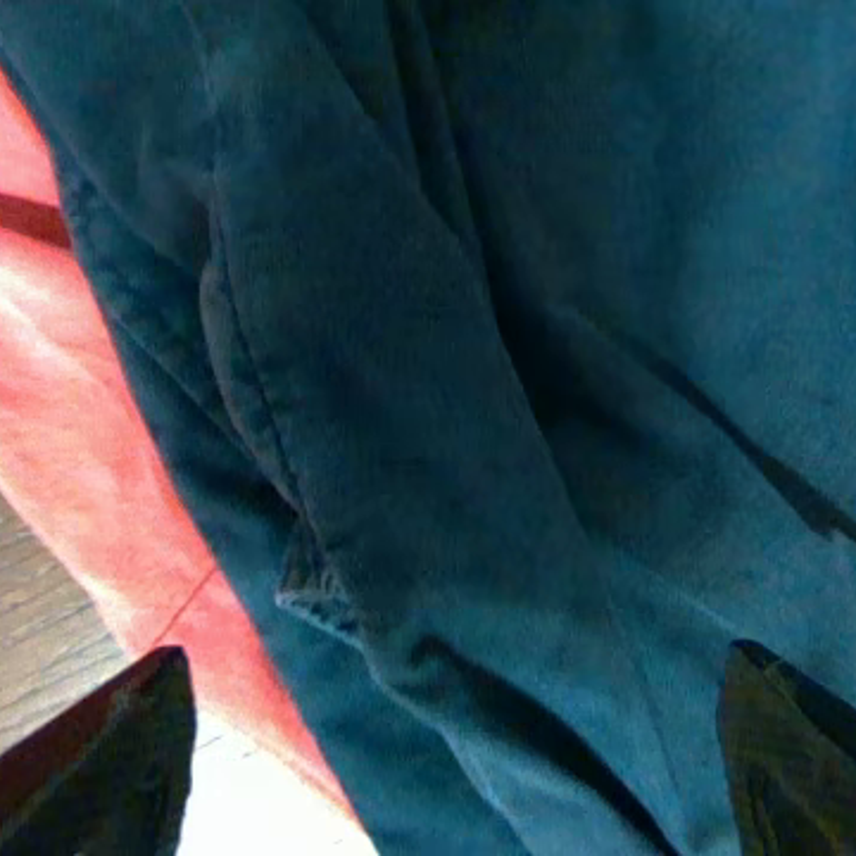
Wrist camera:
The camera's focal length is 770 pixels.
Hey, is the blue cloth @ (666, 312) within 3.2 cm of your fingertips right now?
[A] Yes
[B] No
[B] No

